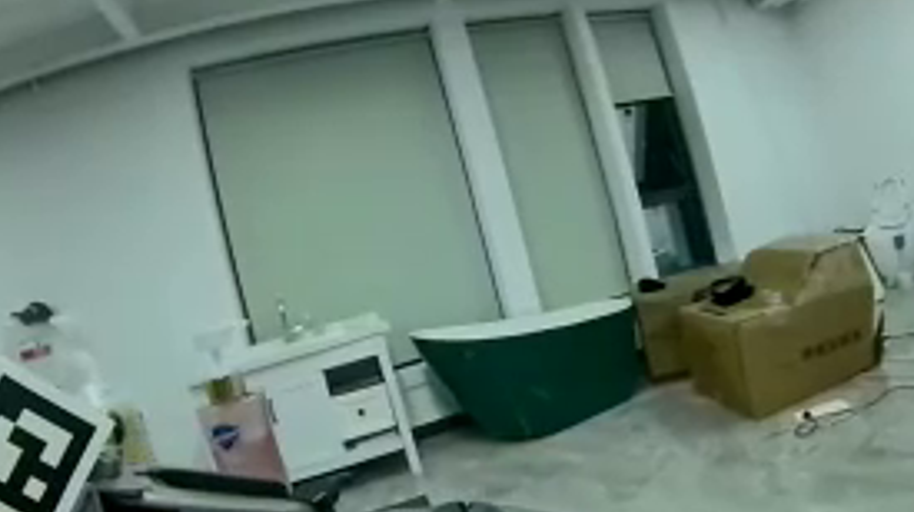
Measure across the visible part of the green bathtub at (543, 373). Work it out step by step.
True size ≈ 105.4 cm
Opposite edges: (449, 389), (639, 357)
Size in the image = √((639 - 449)² + (389 - 357)²) = 193 px
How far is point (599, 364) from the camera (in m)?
2.60
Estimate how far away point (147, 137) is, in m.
2.66
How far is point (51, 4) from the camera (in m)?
2.07
